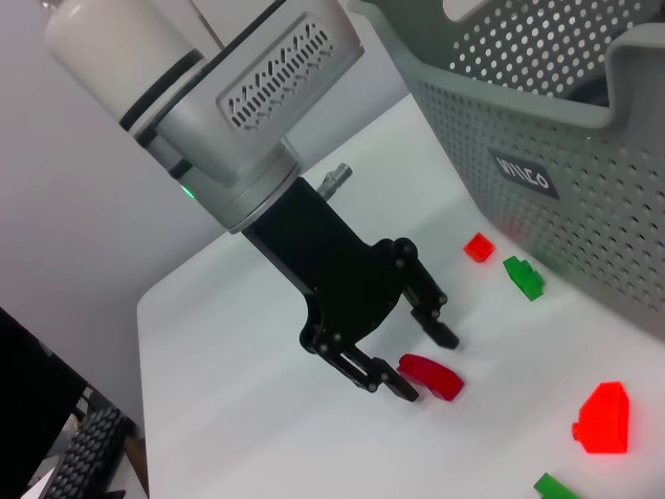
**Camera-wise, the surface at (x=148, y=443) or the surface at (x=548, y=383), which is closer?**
the surface at (x=548, y=383)

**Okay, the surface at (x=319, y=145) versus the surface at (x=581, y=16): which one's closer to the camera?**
the surface at (x=581, y=16)

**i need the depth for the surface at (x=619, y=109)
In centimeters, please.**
approx. 21.5 centimetres

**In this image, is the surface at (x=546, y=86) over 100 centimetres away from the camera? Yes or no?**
no

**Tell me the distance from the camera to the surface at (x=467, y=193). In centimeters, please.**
approx. 54.4 centimetres

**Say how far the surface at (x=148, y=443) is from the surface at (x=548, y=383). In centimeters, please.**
approx. 34.1 centimetres

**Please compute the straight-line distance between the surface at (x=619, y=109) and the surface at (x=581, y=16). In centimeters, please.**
approx. 32.0 centimetres

